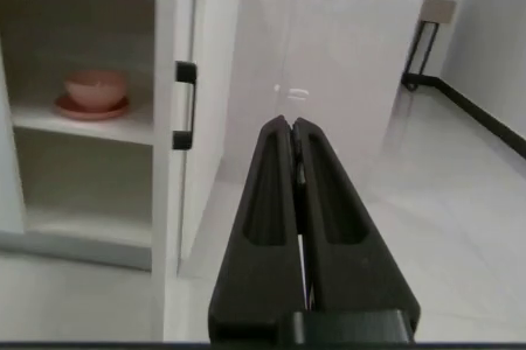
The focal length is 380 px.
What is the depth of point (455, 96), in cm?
266.8
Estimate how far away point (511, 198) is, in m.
1.590
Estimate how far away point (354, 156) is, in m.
1.471
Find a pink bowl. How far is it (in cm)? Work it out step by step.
Position in the image: (96, 86)
Endpoints: (68, 91), (125, 91)
Size in pixels = 125 − 68 = 57 px
Actual size ≈ 12.7 cm
Depth = focal length × actual size ÷ size in pixels = 380 × 12.7 ÷ 57 = 84.7 cm
